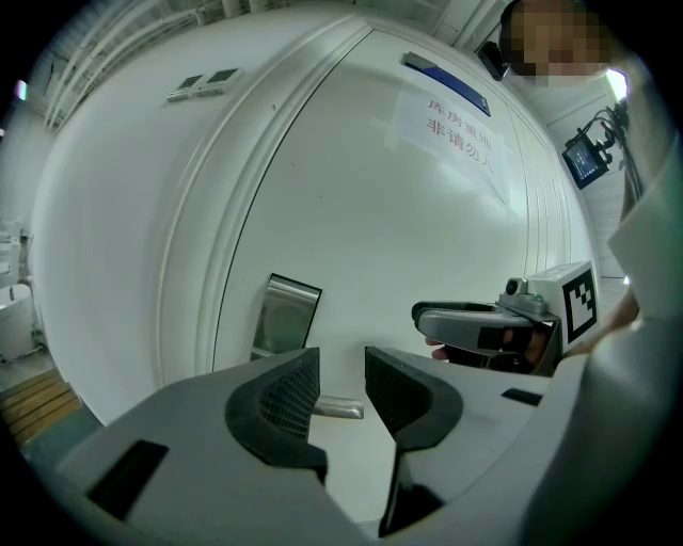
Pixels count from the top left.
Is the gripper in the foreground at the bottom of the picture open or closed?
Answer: The gripper is open.
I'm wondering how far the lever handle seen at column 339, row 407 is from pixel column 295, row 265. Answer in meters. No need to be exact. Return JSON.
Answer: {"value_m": 0.19}
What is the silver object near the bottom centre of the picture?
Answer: It is a metal door handle.
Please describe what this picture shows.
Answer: The picture shows a fisheye view of a white door bearing a notice in red Chinese characters, with a grey and black gripper in the foreground and a second gripper held in a hand at the right.
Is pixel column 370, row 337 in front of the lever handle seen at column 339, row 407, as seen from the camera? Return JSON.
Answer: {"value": false}
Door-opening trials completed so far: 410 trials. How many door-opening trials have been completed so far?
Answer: 410 trials
